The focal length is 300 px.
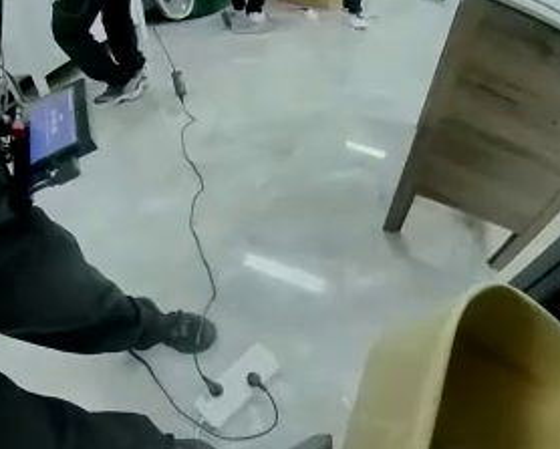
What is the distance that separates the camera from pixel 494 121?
0.613m

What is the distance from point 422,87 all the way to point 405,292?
1532 mm

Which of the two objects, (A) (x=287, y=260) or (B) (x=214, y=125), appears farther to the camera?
(B) (x=214, y=125)

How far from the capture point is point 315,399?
0.727 m

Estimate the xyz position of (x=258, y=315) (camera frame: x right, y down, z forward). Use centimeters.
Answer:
(-6.9, 26.6, 89.3)

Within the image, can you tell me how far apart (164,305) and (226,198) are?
45.4 cm

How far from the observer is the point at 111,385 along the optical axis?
0.786 meters

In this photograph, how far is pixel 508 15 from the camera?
447mm

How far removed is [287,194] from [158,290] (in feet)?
1.871

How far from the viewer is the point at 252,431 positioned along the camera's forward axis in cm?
69.6

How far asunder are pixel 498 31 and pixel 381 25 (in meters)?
2.603

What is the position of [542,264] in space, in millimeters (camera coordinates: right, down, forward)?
(158, 19, 139)

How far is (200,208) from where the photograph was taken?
3.830 feet

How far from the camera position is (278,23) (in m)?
2.507

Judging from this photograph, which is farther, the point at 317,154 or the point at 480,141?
the point at 317,154

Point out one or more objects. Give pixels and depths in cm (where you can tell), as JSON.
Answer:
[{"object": "container", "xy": [480, 403]}, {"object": "wooden cabinet", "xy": [520, 129], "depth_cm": 58.5}]

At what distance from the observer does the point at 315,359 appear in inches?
31.33

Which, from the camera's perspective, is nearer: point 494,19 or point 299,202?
point 494,19
